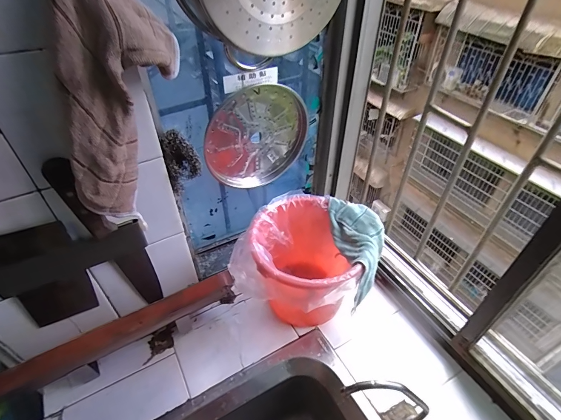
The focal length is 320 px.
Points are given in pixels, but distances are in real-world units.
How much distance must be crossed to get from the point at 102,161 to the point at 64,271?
0.216 meters

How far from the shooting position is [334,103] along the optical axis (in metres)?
0.698

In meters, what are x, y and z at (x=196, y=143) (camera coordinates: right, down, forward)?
(-0.159, -0.125, 0.611)

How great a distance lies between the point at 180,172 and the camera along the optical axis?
1.574 ft

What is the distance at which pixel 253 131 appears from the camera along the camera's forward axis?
0.655 meters

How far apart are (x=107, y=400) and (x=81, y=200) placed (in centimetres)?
39.3

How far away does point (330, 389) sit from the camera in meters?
0.581

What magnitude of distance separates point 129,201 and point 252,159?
0.325 m

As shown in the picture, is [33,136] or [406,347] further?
[406,347]

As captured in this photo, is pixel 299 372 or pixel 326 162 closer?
pixel 299 372

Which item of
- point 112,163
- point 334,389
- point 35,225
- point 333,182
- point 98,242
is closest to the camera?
point 112,163

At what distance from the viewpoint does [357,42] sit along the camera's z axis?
2.020 feet

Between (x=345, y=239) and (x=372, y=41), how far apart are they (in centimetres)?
38.9

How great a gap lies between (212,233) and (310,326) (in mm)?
309

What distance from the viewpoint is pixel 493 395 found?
566 mm

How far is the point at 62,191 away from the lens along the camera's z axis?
39.3 cm

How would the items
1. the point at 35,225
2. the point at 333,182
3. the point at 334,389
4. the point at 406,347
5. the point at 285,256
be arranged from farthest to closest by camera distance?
the point at 333,182
the point at 285,256
the point at 406,347
the point at 334,389
the point at 35,225

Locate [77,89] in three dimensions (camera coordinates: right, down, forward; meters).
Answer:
(-0.198, -0.118, 0.314)

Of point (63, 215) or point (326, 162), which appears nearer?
point (63, 215)

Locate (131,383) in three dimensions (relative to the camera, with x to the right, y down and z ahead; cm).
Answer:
(-26.9, 31.4, 58.3)

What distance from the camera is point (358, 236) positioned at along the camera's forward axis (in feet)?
1.950

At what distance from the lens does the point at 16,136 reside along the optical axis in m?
0.379

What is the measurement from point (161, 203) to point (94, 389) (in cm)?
36.5
